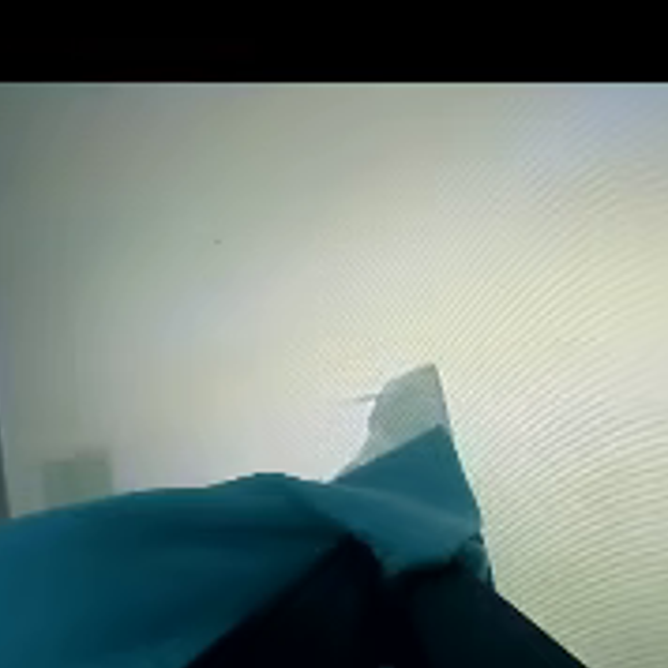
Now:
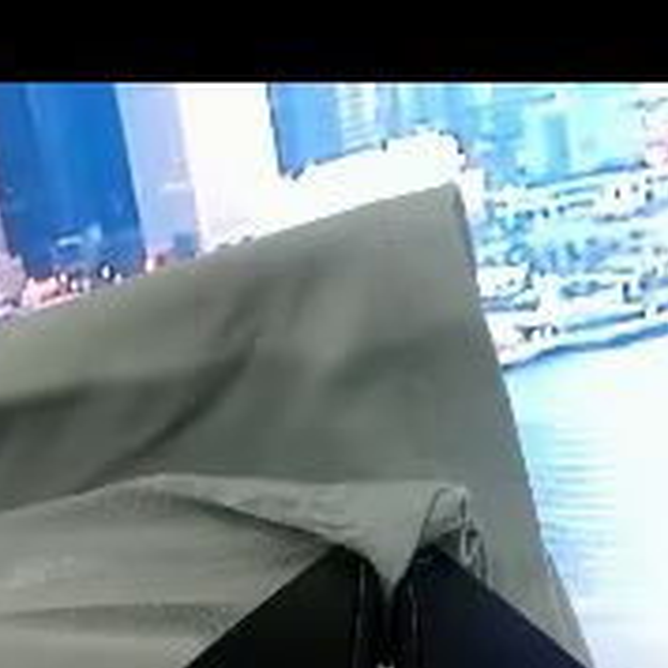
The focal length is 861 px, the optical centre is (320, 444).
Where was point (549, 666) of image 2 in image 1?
on the gripper
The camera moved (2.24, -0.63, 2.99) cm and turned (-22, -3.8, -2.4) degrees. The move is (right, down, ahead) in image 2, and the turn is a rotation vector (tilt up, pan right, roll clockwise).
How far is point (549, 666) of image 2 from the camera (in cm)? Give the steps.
Match in image 1: it moves with the camera, so can't triangulate
Estimated depth ≈ 11.3 cm
